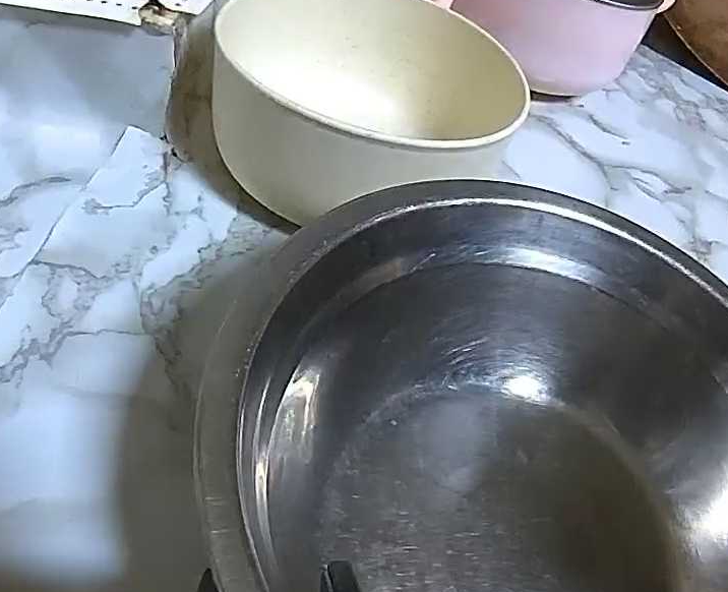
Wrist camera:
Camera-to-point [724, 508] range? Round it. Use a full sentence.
From where the picture was taken, point [724, 508] is about 20 centimeters away.
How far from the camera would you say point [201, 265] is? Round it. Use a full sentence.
Along the camera's viewing axis, point [201, 265] is 26 centimeters out.
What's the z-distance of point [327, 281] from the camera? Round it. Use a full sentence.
In this image, the depth of point [327, 281] is roughly 19 centimeters.
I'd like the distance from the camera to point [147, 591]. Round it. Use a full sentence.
Judging by eye, point [147, 591] is 18 centimeters from the camera.
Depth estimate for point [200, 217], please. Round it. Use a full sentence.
Point [200, 217] is at a depth of 27 centimeters.
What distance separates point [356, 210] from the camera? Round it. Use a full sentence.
From the lens, point [356, 210] is about 20 centimeters away.
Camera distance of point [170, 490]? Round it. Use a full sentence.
The picture puts point [170, 490] at a depth of 20 centimeters.
